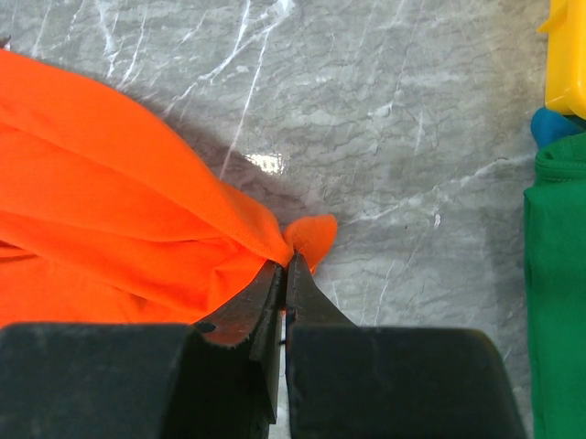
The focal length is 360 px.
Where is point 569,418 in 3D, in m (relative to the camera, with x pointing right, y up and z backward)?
(0.156, -0.117, -0.207)

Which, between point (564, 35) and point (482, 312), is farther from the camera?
point (482, 312)

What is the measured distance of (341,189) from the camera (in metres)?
0.26

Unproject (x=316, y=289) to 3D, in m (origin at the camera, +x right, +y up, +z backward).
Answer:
(0.005, -0.020, -0.102)

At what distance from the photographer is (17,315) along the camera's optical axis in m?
0.28

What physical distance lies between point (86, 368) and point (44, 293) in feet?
1.03

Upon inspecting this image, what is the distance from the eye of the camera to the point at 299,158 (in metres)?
0.26

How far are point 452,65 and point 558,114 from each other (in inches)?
2.79

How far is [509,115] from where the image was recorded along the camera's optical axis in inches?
9.24

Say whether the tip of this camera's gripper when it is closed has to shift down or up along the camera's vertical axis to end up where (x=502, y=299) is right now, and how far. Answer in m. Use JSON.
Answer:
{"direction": "down", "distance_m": 0.037}

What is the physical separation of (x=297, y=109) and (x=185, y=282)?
151 millimetres

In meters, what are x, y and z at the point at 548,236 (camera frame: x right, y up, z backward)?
(0.137, -0.010, -0.197)

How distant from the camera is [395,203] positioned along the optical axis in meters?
0.25

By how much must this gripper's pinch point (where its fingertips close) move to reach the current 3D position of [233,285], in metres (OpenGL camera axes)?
(-0.040, -0.029, -0.099)

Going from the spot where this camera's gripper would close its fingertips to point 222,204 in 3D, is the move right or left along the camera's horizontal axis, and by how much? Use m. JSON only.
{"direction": "left", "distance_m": 0.041}

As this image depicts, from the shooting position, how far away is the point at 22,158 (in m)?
0.28

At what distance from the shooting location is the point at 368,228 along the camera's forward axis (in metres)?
0.25

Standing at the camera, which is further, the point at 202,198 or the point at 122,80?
the point at 122,80

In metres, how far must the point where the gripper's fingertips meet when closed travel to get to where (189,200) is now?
0.10

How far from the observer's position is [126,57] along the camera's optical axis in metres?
0.28

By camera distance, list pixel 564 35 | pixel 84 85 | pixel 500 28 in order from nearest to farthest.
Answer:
1. pixel 564 35
2. pixel 500 28
3. pixel 84 85

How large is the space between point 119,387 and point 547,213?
0.727 feet

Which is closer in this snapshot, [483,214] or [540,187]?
[540,187]

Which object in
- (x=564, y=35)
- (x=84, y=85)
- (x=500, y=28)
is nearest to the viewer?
(x=564, y=35)

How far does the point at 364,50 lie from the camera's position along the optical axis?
247 mm

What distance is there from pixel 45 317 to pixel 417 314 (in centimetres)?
28.9

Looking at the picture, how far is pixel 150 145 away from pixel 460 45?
219 mm
